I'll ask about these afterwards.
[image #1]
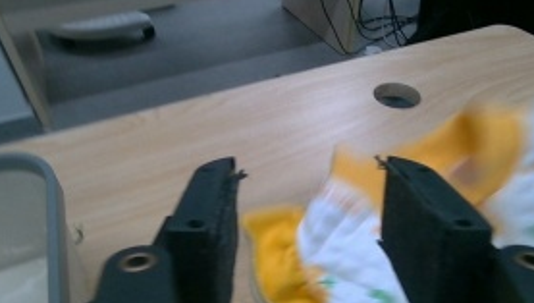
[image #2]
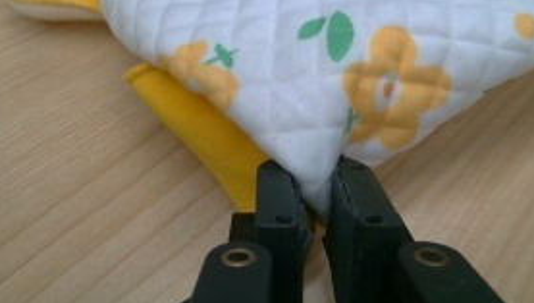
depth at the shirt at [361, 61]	9.4 centimeters
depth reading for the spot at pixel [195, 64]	10.3 centimeters
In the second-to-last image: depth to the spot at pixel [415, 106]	42.3 centimeters
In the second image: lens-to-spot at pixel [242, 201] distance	10.8 centimeters
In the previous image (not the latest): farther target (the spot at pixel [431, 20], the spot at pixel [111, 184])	the spot at pixel [431, 20]
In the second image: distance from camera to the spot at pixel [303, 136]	9.4 centimeters
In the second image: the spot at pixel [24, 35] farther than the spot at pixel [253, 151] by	6.6 centimeters
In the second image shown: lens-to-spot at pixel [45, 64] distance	16.6 centimeters
